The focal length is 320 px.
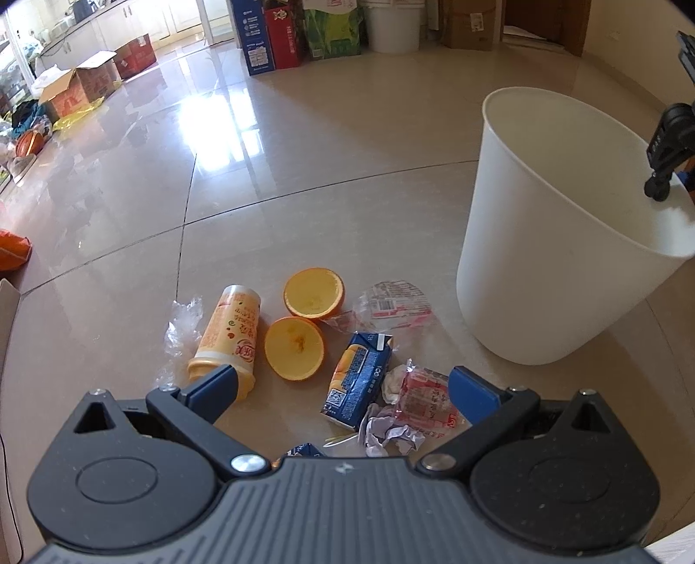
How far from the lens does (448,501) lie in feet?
0.157

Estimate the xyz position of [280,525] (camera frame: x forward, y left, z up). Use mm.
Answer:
(43, 11, -40)

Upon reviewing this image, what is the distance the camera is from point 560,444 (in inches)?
2.24

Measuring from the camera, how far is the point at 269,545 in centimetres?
3.8

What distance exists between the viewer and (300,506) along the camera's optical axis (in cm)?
4.8

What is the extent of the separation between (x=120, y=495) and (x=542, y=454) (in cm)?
8.8

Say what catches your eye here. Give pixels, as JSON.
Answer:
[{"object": "yellow bottle", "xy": [227, 333]}, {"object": "white bin", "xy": [542, 260]}, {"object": "tiled floor", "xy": [303, 152]}, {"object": "red wrapper", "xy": [423, 398]}, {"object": "blue carton", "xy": [358, 381]}]

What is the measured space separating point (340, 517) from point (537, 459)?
43 millimetres

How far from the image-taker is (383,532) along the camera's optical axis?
0.042 meters

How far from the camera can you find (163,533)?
35 mm

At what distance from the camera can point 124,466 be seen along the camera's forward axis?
4.8 cm

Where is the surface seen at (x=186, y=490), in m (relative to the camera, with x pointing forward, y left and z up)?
(0.047, 0.030, -0.039)

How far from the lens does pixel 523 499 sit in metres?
0.043

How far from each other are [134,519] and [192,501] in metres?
0.013
